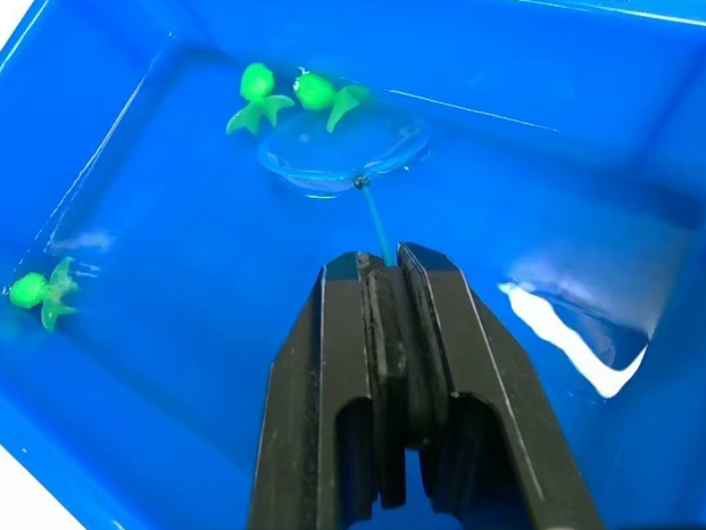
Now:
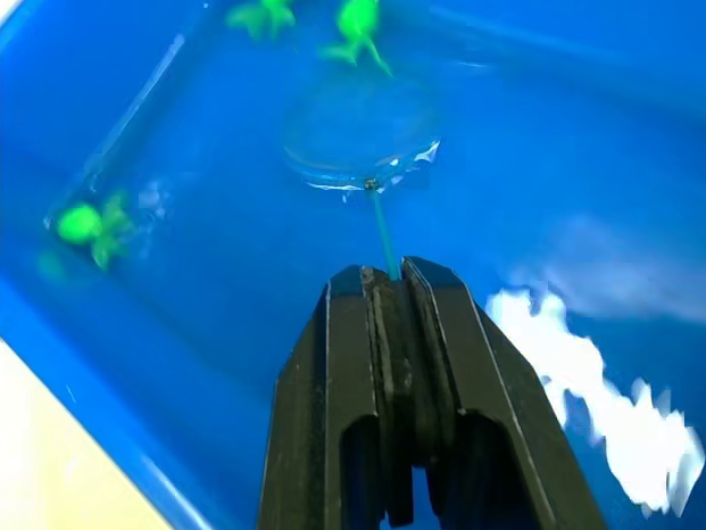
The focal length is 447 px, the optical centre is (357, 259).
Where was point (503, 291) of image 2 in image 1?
hidden
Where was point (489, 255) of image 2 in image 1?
hidden
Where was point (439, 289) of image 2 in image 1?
on the gripper
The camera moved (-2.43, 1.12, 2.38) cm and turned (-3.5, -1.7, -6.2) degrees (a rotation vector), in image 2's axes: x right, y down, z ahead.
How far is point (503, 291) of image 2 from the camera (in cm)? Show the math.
Same point in image 1: hidden, so can't triangulate
Depth ≈ 12.9 cm
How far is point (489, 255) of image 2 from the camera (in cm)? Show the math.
Same point in image 1: hidden, so can't triangulate
Depth ≈ 13.3 cm
